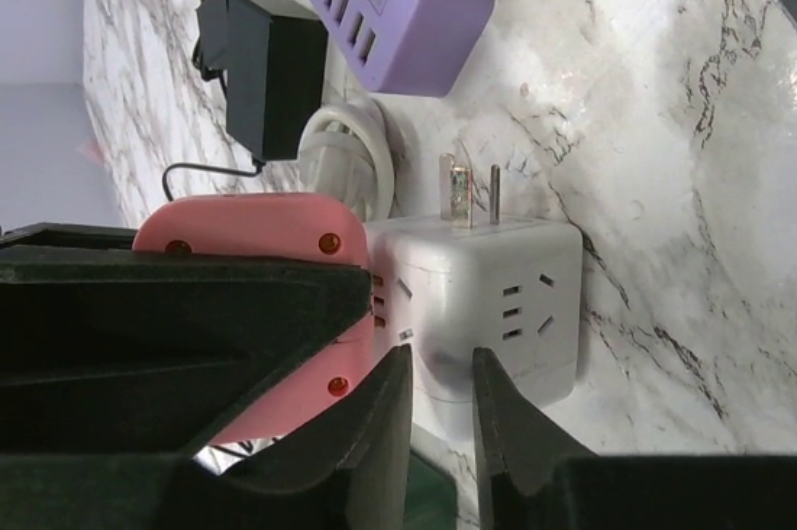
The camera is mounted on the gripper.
Relative to the jaws, the side-to-side position of the white cube-shaped socket adapter is 1.3 cm right.
Horizontally, the long purple power strip is offset from the gripper to the left.
The range from the camera to the white cube-shaped socket adapter is 15.0 cm.
The distance between the camera and the long purple power strip comes out to 17.8 cm.
